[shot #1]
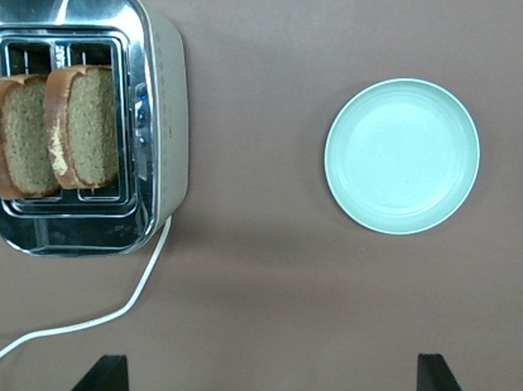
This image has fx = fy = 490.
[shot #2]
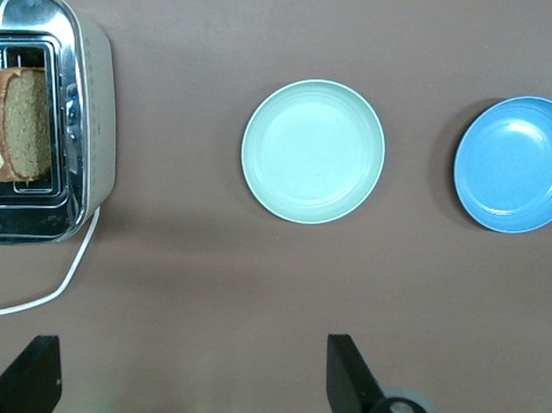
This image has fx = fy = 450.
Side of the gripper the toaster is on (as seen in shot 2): left
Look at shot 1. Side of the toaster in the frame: left.
